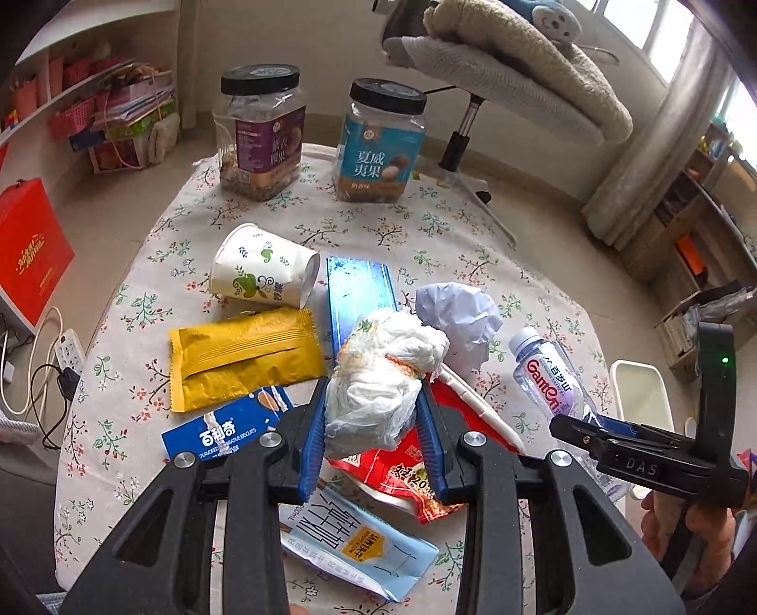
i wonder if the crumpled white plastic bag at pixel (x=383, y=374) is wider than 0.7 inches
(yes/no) yes
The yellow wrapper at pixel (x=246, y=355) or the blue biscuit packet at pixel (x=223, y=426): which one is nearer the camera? The blue biscuit packet is the nearer one.
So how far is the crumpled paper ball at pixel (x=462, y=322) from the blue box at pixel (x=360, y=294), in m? It's about 0.086 meters.
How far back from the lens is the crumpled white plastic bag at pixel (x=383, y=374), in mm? That's 107 millimeters.
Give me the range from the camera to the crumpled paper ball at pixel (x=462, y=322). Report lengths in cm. Roughly 22.7 centimeters from the viewpoint.
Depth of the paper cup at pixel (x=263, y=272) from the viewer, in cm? About 22.4 centimeters.
